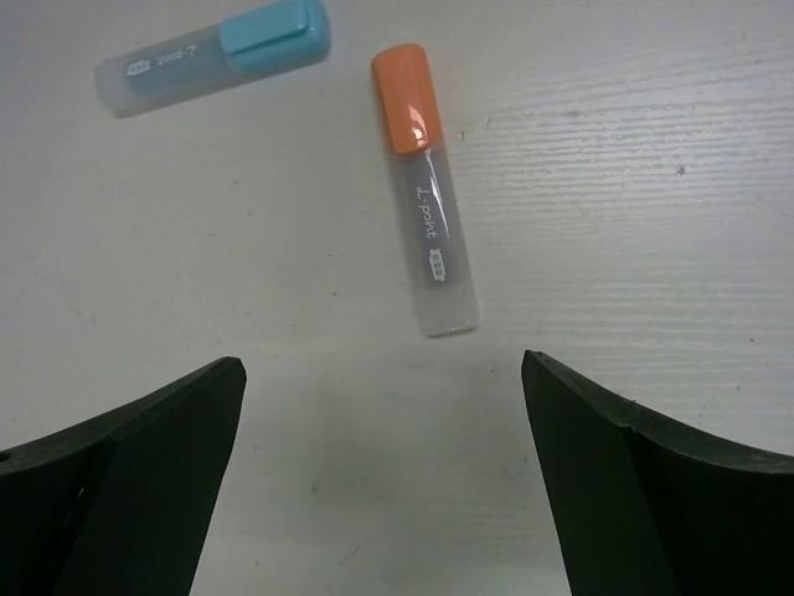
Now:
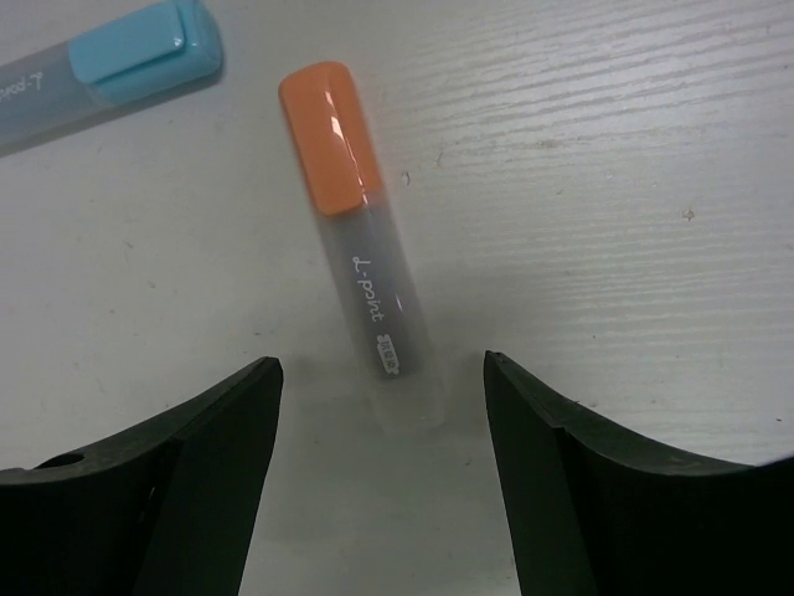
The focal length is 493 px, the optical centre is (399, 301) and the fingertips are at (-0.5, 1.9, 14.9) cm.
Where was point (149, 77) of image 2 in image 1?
[275, 50]
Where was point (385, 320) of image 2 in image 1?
[437, 238]
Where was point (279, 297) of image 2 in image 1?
[351, 227]
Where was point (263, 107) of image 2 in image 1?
[356, 78]
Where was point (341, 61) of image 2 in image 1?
[420, 44]
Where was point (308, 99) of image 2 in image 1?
[394, 69]
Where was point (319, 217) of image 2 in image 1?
[392, 160]
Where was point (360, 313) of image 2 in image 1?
[417, 232]
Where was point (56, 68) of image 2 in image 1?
[207, 43]
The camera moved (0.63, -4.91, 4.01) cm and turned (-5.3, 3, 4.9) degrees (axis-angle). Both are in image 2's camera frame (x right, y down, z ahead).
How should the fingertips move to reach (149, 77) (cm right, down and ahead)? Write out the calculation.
Same point in image 1: (275, 50)
Lens distortion: small
With the camera's turn undone = (275, 50) rotated by (5.3, -3, -4.9) degrees = (215, -1)
Disparity in y = -1 − 77 = -78 px
Pixels from centre = -1 − 301 = -302 px
Depth = (focal length × move down − pixels from centre × move ahead) / disparity = (493 × (-4.91) − (-302) × 4.01) / (-78) = (-2420.63 − (-1211.02)) / (-78) = -1209.61 / (-78) = 15.5 cm
Right of the camera ≈ -8.0 cm
Down from the camera ≈ -7.2 cm
From the fingertips = (right, down, depth) − fingertips = (-8.0, -7.2, 15.5) − (-0.5, 1.9, 14.9) = (-7.5, -9.1, 0.6) cm
Between the fingers? no
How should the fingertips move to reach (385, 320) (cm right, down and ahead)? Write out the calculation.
Same point in image 1: (437, 238)
Lens distortion: small
With the camera's turn undone = (437, 238) rotated by (5.3, -3, -4.9) degrees = (404, 189)
Disparity in y = 189 − 320 = -131 px
Pixels from centre = 189 − 301 = -112 px
Depth = (focal length × move down − pixels from centre × move ahead) / disparity = (493 × (-4.91) − (-112) × 4.01) / (-131) = (-2420.63 − (-449.12)) / (-131) = -1971.51 / (-131) = 15.0 cm
Right of the camera = (x − centre x) × depth / focal length = (385 − 399) × 15.0 / 493 = -0.4 cm
Down from the camera = (y − centre y) × depth / focal length = (320 − 301) × 15.0 / 493 = 0.6 cm
From the fingertips = (right, down, depth) − fingertips = (-0.4, 0.6, 15.0) − (-0.5, 1.9, 14.9) = (0.1, -1.3, 0.1) cm
Between the fingers? maybe
